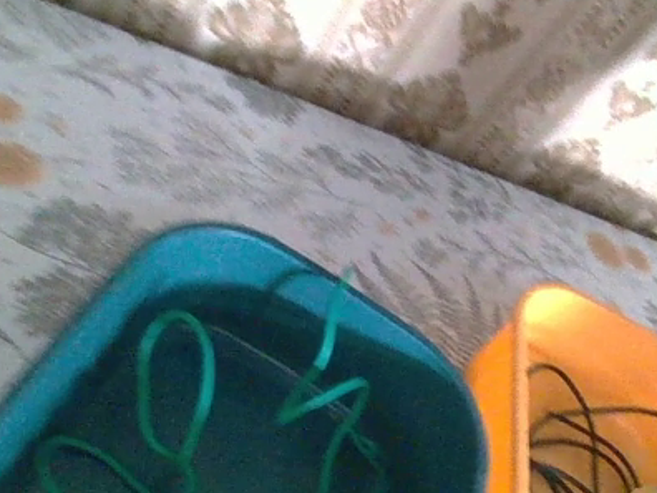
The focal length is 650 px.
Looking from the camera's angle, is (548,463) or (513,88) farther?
(513,88)

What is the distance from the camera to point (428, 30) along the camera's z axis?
45.5cm

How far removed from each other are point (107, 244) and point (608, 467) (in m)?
0.310

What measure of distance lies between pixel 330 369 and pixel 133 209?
0.133 m

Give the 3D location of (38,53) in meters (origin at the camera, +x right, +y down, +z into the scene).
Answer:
(-0.167, -0.110, 0.373)

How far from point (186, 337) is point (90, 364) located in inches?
2.28

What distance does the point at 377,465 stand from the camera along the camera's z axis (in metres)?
0.302

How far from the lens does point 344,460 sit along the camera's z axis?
296mm

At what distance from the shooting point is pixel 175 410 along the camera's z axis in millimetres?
271

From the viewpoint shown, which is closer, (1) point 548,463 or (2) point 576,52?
(1) point 548,463

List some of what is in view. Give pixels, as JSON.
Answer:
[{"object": "green cable", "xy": [186, 485]}]

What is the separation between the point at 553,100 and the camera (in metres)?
0.503

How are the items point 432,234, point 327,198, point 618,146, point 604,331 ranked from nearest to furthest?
point 604,331 → point 327,198 → point 432,234 → point 618,146

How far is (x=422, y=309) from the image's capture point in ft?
1.294

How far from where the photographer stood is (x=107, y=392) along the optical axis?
0.258 m

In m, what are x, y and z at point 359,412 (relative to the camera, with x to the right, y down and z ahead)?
(0.014, 0.079, 0.304)

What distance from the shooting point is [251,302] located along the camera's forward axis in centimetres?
29.1

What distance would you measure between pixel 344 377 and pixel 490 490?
0.266 ft
